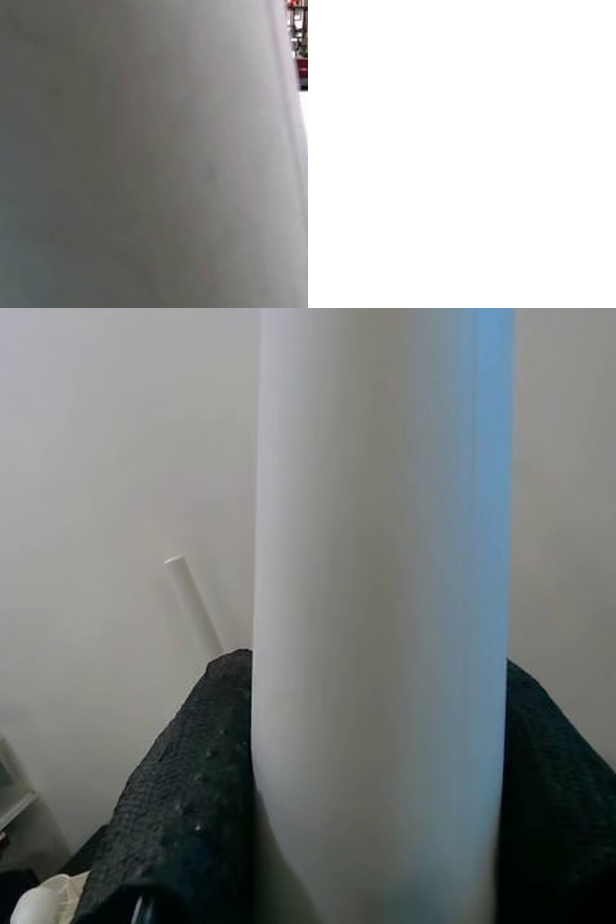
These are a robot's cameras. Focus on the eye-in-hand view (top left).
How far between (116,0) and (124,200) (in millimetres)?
21

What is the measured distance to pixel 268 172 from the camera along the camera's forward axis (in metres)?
0.06

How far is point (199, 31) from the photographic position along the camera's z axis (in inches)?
1.90

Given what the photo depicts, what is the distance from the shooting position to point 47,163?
1.97 inches

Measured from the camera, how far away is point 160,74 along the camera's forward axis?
0.157ft

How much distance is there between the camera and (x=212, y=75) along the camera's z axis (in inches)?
1.98

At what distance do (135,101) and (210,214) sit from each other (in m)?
0.02

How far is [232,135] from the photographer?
5.3 cm

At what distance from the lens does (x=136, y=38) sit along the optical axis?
0.151 ft

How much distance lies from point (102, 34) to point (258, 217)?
1.16 inches

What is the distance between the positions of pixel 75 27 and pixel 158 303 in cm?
3.5

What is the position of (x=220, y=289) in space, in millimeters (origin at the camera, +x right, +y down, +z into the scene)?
(8, 17, 59)

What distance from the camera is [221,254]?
0.06 metres

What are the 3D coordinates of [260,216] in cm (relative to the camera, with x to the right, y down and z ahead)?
(1.3, 0.8, 5.8)

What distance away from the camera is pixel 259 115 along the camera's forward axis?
55 mm

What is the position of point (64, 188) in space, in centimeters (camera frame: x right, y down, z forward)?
(-1.0, 0.4, 5.1)

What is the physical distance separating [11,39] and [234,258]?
1.43 inches
